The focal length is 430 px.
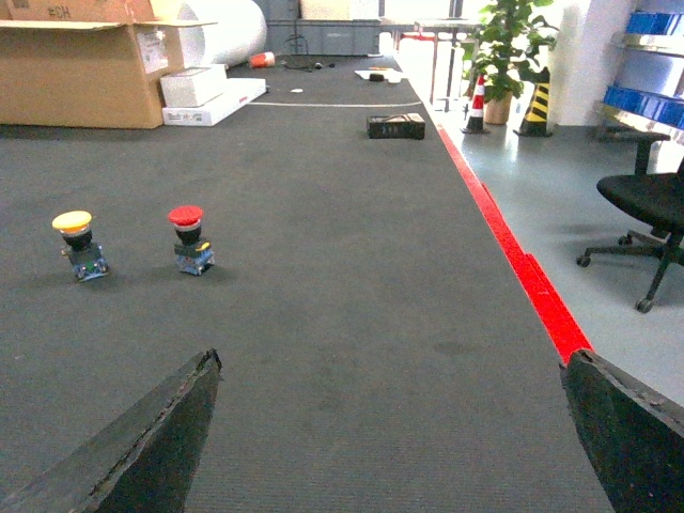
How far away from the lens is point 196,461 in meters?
0.089

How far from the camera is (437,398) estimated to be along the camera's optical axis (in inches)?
14.47

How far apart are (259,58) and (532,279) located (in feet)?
7.090

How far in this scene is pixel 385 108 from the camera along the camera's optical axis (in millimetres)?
1382

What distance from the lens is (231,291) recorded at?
0.501 metres

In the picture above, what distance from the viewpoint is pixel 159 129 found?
113.7cm

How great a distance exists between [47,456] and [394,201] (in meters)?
0.588

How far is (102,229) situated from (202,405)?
0.649 meters

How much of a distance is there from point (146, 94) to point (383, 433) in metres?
1.096

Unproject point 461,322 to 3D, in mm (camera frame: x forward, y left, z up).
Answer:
(460, -120, -60)

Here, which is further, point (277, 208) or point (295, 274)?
point (277, 208)

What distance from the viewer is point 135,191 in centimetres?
77.5

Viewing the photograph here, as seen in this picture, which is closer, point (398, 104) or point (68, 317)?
point (68, 317)

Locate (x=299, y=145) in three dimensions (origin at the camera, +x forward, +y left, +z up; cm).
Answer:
(102.6, 11.7, 28.7)

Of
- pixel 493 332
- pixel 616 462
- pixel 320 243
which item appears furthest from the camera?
pixel 320 243

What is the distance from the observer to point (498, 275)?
0.544 metres

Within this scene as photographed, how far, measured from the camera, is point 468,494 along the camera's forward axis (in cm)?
29.8
